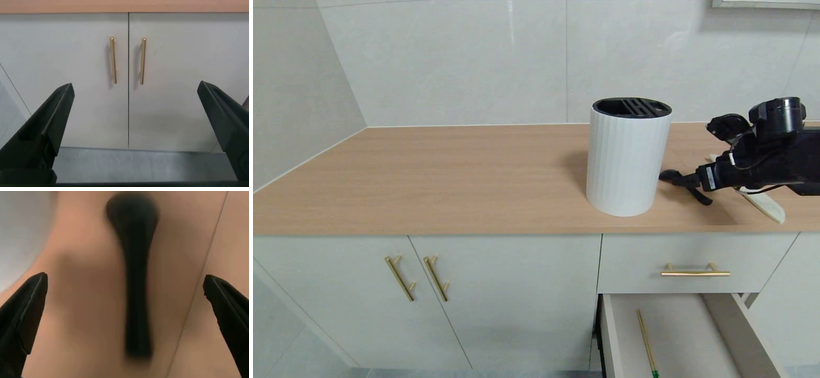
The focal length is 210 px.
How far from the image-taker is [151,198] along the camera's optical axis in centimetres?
22.0

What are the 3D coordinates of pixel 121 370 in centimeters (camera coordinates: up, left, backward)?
(-6.9, 0.3, -16.7)

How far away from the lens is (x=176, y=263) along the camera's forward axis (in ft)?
0.67

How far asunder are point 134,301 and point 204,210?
131mm

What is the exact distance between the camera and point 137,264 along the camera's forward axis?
0.19m

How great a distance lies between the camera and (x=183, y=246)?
21.1cm

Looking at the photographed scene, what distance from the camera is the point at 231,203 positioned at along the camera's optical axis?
0.24 meters

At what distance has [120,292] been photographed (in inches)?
7.29

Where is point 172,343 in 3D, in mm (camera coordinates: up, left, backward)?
(-50, -41, -179)

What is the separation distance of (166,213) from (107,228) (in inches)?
2.63

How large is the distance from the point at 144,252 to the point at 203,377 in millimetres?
119

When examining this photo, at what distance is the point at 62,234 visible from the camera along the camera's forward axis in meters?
0.19

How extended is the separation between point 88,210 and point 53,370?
0.480ft

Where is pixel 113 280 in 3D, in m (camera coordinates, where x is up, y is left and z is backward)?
(0.004, 0.010, -0.188)

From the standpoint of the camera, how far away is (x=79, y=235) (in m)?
0.19

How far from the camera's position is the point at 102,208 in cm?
20.4

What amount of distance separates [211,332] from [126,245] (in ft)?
0.36

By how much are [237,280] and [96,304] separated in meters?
0.14

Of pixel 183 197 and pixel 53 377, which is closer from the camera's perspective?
pixel 53 377
